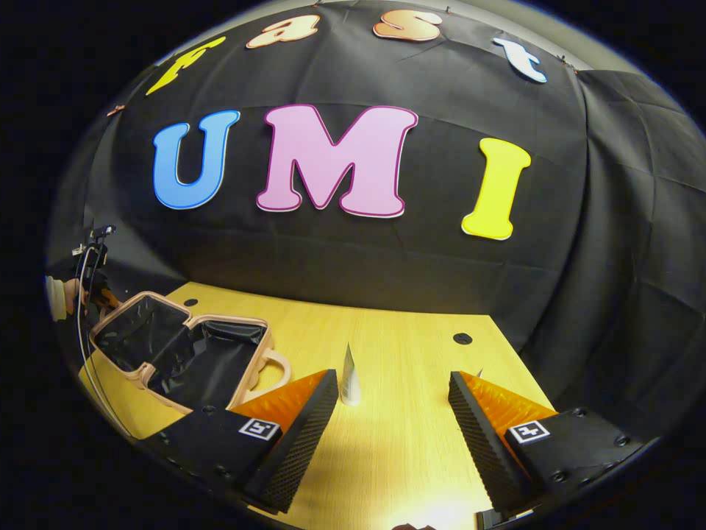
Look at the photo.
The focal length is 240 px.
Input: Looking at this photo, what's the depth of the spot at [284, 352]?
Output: Approximately 514 mm.
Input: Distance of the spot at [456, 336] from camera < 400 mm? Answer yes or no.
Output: no
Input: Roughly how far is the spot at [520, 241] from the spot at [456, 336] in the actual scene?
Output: Around 372 mm.
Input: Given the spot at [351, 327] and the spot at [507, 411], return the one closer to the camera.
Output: Going with the spot at [507, 411].
